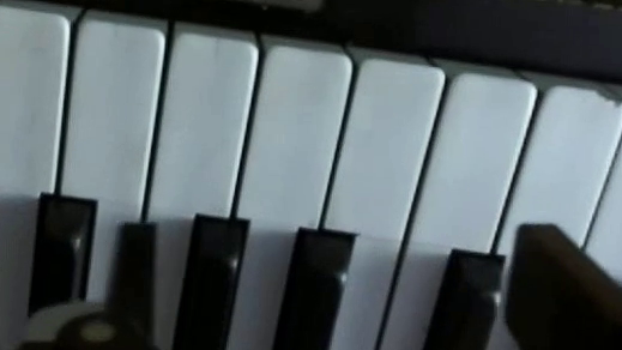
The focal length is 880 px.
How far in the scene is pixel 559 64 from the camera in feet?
0.834

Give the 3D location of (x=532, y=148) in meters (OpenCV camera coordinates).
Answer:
(0.056, -0.007, 0.239)

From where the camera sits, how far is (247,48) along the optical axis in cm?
22.1

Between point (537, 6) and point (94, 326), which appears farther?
point (537, 6)

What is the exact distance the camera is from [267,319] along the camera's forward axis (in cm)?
24.8

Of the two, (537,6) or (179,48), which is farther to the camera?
(537,6)

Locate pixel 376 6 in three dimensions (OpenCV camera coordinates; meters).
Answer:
(0.017, -0.045, 0.242)

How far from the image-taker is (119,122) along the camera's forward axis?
22.3 cm

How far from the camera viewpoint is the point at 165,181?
0.231m

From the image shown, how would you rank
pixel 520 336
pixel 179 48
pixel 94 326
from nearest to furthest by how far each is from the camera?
1. pixel 94 326
2. pixel 520 336
3. pixel 179 48

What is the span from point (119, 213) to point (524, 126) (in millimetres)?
107

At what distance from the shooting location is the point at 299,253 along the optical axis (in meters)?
0.240

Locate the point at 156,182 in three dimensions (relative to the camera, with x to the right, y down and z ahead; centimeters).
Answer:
(-4.1, 0.2, 23.0)

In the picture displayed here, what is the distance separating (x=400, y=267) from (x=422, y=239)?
1.0 cm

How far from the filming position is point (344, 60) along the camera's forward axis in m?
0.226

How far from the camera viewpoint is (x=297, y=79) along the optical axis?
0.226 m

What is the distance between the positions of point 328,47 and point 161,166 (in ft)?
0.177

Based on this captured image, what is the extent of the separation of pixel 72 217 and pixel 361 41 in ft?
0.301

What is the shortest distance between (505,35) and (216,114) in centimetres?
8.2

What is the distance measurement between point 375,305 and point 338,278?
0.016 m

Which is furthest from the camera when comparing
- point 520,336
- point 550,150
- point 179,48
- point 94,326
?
point 550,150

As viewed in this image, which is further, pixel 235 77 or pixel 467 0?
pixel 467 0

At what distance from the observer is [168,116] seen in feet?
0.737
